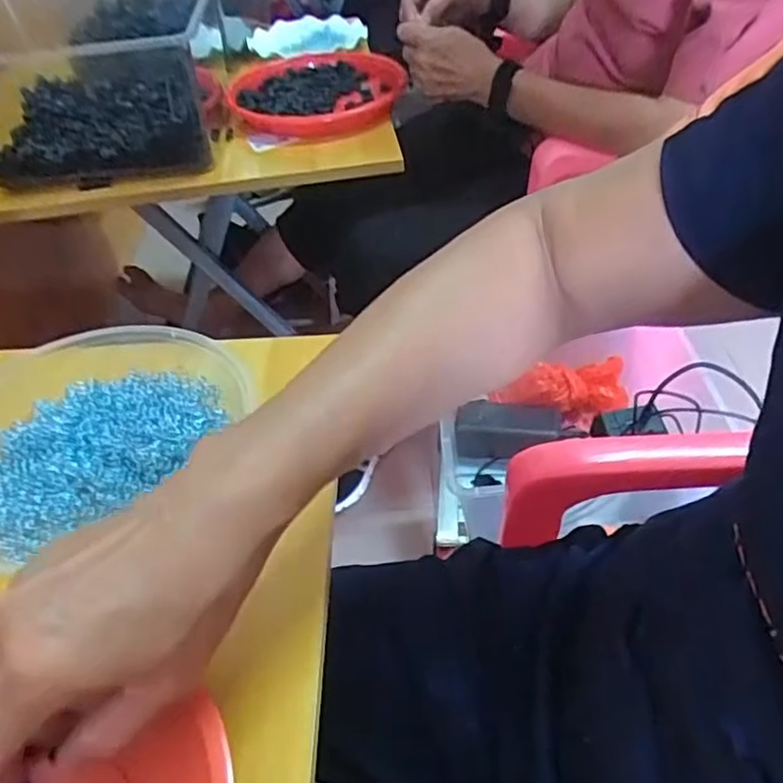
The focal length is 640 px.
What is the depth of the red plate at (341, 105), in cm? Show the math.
Edge pixels: (227, 103), (404, 91)
Real size ≈ 25.4 cm
Size in pixels = √((404 − 227)² + (103 − 91)²) = 177 px
Depth = focal length × real size ÷ size in pixels = 640 × 25.4 ÷ 177 = 91.8 cm
